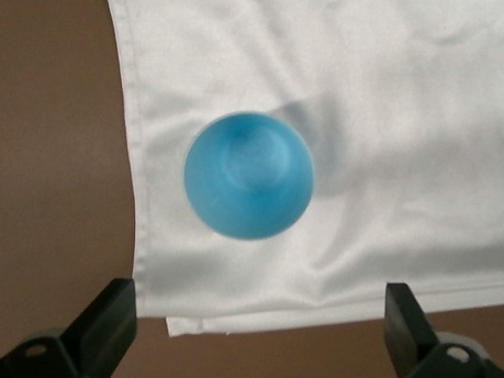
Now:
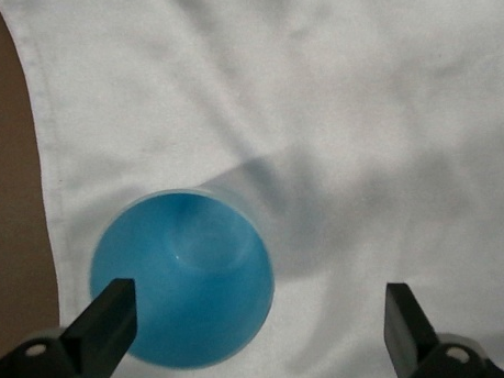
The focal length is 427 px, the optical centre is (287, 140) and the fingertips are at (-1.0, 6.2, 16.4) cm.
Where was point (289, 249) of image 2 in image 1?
[316, 175]
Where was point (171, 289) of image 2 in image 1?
[228, 197]
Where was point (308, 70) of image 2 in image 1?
[339, 34]
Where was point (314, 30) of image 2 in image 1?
[345, 2]
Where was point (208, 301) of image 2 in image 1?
[255, 206]
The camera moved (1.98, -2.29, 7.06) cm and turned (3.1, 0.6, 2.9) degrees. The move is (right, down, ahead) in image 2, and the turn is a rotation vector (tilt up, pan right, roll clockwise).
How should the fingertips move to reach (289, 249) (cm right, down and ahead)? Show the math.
Same point in image 1: (316, 175)
Lens distortion: small
Corrected for the turn = (316, 175) rotated by (-3.1, -0.6, -2.9) degrees = (314, 197)
Shift in y = 197 - 249 = -52 px
Pixels from centre = 197 - 140 = 57 px
Depth = (focal length * move down - pixels from centre * move ahead) / shift = (427 * (-2.29) - 57 * 7.06) / (-52) = (-977.83 - 402.42) / (-52) = -1380.25 / (-52) = 26.5 cm
Right of the camera = (x - centre x) * depth / focal length = (289 - 287) * 26.5 / 427 = 0.1 cm
Down from the camera = (y - centre y) * depth / focal length = (249 - 140) * 26.5 / 427 = 6.8 cm
Offset = (right, down, depth) - fingertips = (0.1, 6.8, 26.5) - (-1.0, 6.2, 16.4) = (1.1, 0.6, 10.1) cm
Is that point where the fingertips would close? no
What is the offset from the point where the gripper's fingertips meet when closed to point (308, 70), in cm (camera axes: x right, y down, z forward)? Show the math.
Same point in image 1: (339, 34)
Lens distortion: small
Corrected for the turn = (339, 34) rotated by (-3.1, -0.6, -2.9) degrees = (329, 56)
Shift in x = 329 - 308 = 21 px
Pixels from centre = 329 - 287 = 42 px
Depth = (focal length * move right - pixels from centre * move ahead) / shift = (427 * 1.98 - 42 * 7.06) / 21 = (845.46 - 296.52) / 21 = 548.94 / 21 = 26.1 cm
Right of the camera = (x - centre x) * depth / focal length = (308 - 287) * 26.1 / 427 = 1.3 cm
Down from the camera = (y - centre y) * depth / focal length = (70 - 140) * 26.1 / 427 = -4.3 cm
Offset = (right, down, depth) - fingertips = (1.3, -4.3, 26.1) - (-1.0, 6.2, 16.4) = (2.3, -10.5, 9.7) cm
Is that point where the fingertips would close? no
